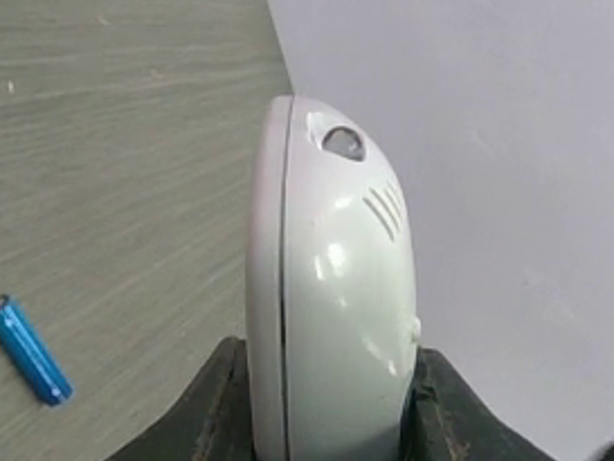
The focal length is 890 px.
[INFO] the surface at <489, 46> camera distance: 68.7 cm.
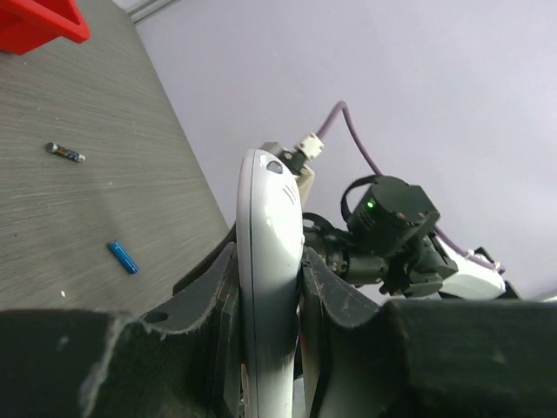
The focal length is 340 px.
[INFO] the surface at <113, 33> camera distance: 63.2 cm.
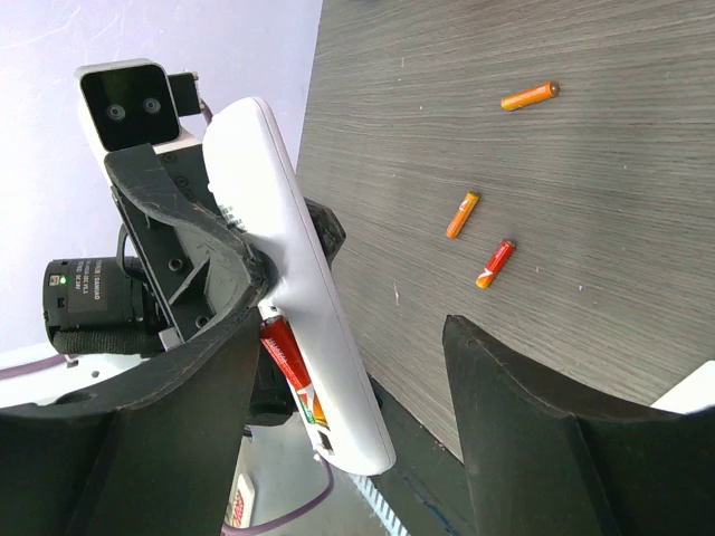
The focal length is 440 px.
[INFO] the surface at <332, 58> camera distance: 58.4 cm.
